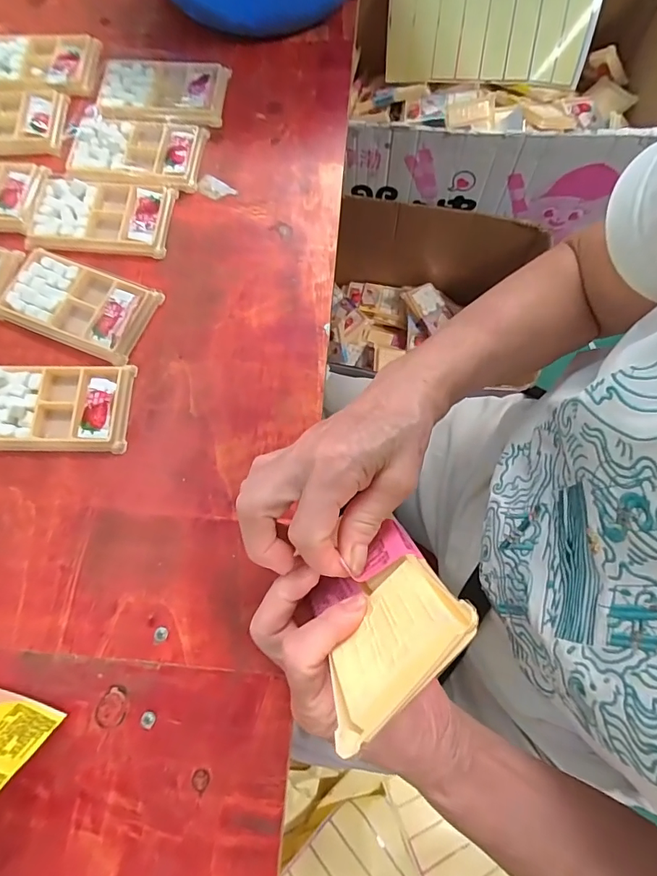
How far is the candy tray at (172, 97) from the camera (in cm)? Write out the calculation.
Opposite edges: (100, 83), (225, 96)
Actual span ≈ 13.4 cm
Apparent span = √((225 − 100)² + (96 − 83)²) = 126 px
Focal length ≈ 450 px
Distance from the camera = focal length × actual span ÷ apparent span = 450 × 13.4 ÷ 126 = 47.9 cm
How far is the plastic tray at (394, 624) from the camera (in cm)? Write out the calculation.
Opposite edges: (334, 745), (478, 618)
Actual span ≈ 9.2 cm
Apparent span = √((478 − 334)² + (745 − 618)²) = 192 px
Distance from the camera = focal length × actual span ÷ apparent span = 450 × 9.2 ÷ 192 = 21.6 cm
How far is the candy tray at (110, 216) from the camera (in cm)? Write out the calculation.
Opposite edges: (32, 209), (170, 224)
Actual span ≈ 13.4 cm
Apparent span = √((170 − 32)² + (224 − 209)²) = 139 px
Distance from the camera = focal length × actual span ÷ apparent span = 450 × 13.4 ÷ 139 = 43.4 cm
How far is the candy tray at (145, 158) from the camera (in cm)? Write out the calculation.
Opposite edges: (72, 143), (200, 160)
Actual span ≈ 13.2 cm
Apparent span = √((200 − 72)² + (160 − 143)²) = 129 px
Distance from the camera = focal length × actual span ÷ apparent span = 450 × 13.2 ÷ 129 = 46.0 cm
